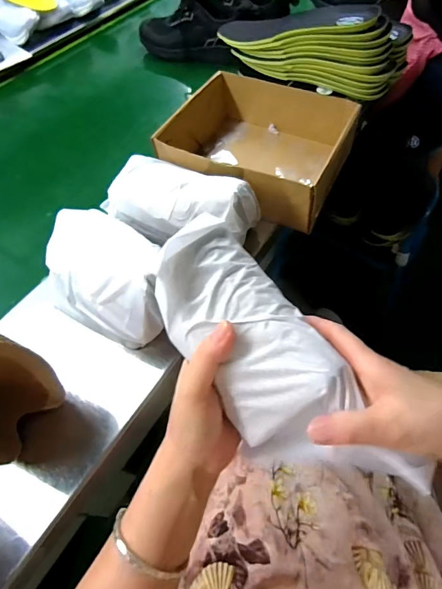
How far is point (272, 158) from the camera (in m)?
0.588
